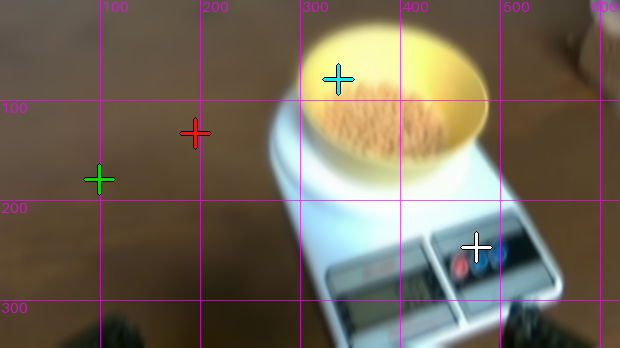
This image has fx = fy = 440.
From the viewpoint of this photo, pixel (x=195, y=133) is 0.360 m away.
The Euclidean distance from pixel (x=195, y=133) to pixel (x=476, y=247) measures 0.230 m.
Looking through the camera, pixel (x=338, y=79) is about 0.321 m away.
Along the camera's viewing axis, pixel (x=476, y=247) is 0.283 m out.
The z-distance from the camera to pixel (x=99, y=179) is 0.330 m.
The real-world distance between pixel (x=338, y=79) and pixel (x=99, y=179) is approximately 0.191 m.
